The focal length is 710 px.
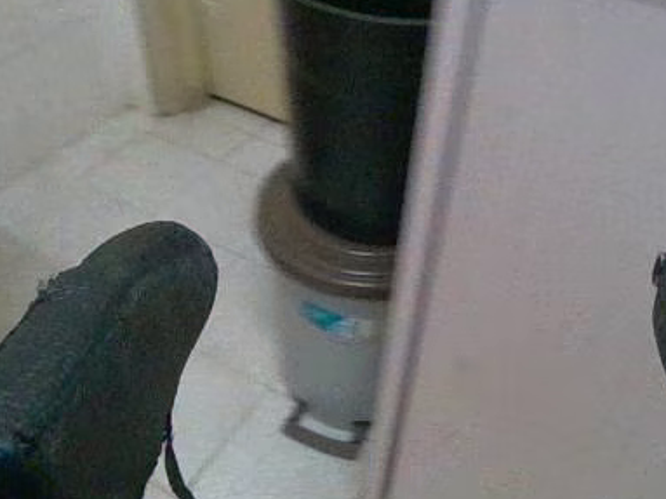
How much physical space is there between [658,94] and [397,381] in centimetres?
34.7

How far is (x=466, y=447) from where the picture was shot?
0.61 meters

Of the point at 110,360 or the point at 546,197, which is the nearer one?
the point at 110,360

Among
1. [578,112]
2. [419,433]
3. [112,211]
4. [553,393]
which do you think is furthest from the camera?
[112,211]

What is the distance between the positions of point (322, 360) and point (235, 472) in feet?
0.60

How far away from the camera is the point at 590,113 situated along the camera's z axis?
1.153ft

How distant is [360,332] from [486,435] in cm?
22.2

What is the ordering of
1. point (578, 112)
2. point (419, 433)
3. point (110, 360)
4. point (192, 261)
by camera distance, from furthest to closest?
1. point (419, 433)
2. point (578, 112)
3. point (192, 261)
4. point (110, 360)

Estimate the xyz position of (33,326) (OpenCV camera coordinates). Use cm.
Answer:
(-3.0, 0.8, 7.2)

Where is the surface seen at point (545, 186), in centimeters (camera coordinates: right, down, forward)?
(12.1, -3.5, 39.6)

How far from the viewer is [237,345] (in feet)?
3.28

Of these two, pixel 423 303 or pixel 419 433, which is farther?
pixel 419 433

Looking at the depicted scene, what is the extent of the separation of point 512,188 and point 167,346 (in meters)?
0.35

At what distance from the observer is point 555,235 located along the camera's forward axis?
41.4 cm

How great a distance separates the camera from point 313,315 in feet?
2.57

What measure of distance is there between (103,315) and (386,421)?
1.982ft

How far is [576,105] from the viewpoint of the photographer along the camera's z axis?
1.156ft

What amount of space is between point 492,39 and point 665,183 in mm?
116

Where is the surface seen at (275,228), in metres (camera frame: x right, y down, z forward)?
(-0.062, -0.022, 0.768)

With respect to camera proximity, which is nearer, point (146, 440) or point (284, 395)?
point (146, 440)

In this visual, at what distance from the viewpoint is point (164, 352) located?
8.6 cm

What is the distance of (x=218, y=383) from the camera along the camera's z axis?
0.96 meters

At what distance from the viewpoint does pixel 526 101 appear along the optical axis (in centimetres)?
36.8
